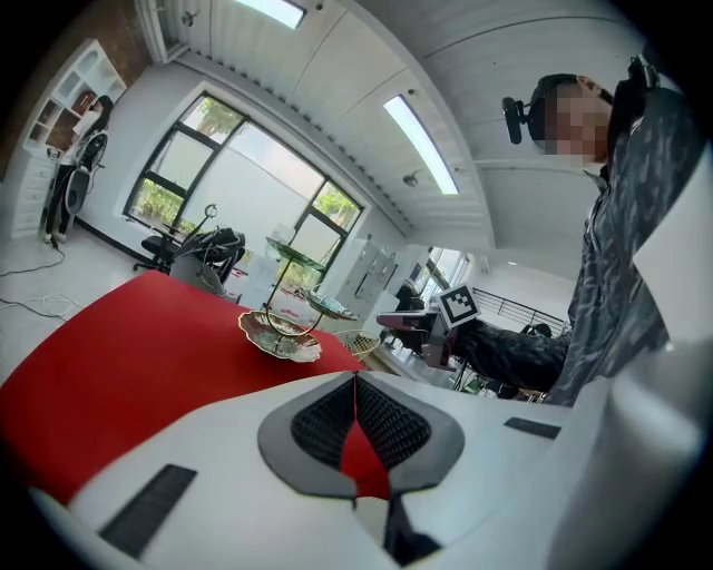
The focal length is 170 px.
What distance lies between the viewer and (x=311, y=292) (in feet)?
1.80

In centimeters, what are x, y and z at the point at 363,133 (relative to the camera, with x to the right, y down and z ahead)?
(12.5, -214.6, 183.9)

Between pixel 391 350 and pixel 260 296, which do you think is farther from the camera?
pixel 391 350

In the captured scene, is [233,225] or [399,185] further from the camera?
[399,185]

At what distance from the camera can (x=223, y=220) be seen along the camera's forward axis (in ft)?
6.95

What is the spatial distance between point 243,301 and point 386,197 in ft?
10.08

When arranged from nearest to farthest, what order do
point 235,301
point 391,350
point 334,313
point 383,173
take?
1. point 334,313
2. point 235,301
3. point 383,173
4. point 391,350

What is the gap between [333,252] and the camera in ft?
10.74

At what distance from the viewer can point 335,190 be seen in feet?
9.62

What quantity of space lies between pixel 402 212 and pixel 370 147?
1.54 metres

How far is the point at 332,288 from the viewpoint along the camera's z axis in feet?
9.47

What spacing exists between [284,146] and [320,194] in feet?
3.45

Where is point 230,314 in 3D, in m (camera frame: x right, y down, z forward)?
(-0.402, 0.087, 0.468)

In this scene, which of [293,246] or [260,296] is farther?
[293,246]

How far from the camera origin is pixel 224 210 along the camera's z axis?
6.824 feet

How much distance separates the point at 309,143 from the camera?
6.958ft

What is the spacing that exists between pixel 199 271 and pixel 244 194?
2.29 m

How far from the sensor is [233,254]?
2.556 ft

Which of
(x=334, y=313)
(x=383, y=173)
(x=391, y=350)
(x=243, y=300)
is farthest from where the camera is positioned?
(x=391, y=350)

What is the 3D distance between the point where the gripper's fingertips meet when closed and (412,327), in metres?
0.23

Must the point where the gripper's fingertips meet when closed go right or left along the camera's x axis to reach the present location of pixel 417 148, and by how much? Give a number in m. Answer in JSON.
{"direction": "right", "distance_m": 0.605}

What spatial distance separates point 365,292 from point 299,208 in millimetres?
1911

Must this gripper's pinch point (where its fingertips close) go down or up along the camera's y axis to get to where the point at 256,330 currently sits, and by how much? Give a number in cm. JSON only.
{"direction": "down", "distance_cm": 6.8}

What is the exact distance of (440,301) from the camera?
27.5 cm

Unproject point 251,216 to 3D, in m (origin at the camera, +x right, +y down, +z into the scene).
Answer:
(-1.663, -1.150, 2.342)

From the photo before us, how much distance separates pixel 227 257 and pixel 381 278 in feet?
8.71

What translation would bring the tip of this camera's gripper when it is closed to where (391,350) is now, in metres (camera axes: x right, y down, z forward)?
(0.814, 1.343, 3.470)
